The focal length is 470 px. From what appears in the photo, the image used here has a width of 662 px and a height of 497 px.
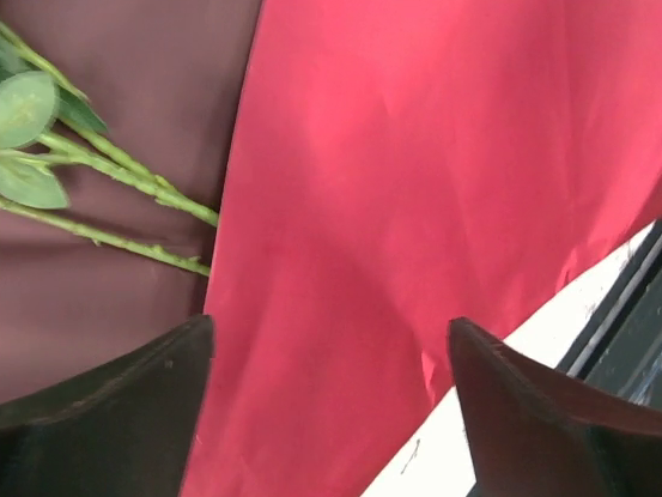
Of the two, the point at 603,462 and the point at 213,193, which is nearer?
the point at 603,462

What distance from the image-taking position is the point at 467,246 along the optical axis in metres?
0.296

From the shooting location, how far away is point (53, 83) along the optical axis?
0.611 ft

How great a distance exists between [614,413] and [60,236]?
0.784 ft

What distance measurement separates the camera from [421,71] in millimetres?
263

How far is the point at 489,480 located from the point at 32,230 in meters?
0.223

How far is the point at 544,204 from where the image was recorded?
12.18 inches

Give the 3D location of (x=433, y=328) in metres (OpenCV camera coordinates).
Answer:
(0.068, 0.053, 0.304)

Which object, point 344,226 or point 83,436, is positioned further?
point 344,226

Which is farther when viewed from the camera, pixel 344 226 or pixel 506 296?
pixel 506 296

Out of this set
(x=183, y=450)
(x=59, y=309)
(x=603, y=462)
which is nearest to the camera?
(x=603, y=462)

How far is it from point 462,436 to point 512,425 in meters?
0.268

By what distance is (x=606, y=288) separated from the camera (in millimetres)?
347

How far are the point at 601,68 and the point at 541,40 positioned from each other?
0.054 m

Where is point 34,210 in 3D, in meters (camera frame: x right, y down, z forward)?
(-0.134, -0.017, 0.215)

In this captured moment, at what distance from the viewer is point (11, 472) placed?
6.3 centimetres

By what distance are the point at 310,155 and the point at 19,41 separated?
0.131 m

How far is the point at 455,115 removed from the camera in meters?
0.276

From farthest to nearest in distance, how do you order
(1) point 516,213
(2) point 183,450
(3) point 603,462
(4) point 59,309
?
(1) point 516,213
(4) point 59,309
(2) point 183,450
(3) point 603,462

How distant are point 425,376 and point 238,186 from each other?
0.576 feet

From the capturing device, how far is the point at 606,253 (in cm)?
33.9

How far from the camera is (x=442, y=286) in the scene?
299 mm

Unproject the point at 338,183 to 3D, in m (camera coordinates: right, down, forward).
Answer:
(0.004, -0.035, 0.259)
